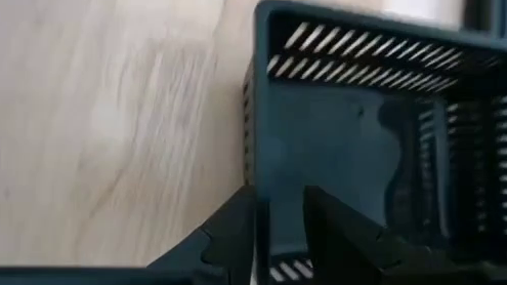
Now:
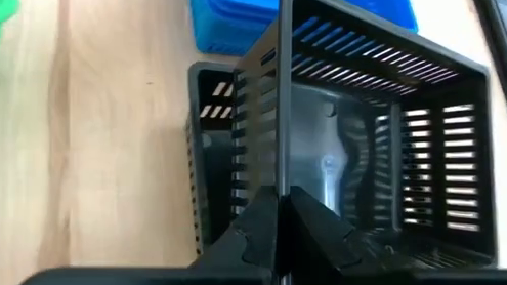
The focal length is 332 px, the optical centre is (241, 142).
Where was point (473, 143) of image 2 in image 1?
moved
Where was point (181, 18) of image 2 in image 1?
out of view
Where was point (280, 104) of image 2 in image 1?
moved
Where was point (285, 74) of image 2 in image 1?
moved
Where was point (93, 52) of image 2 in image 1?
out of view
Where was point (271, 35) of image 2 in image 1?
moved
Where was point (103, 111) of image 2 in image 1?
out of view
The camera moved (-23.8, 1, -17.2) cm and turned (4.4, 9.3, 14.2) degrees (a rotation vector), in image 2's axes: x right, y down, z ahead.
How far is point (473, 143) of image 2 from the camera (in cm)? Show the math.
Match in image 1: it moved, so can't triangulate
Depth ~ 18.3 cm
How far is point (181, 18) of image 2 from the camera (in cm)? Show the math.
Match in image 1: out of view, so can't triangulate
Depth ~ 22.1 cm
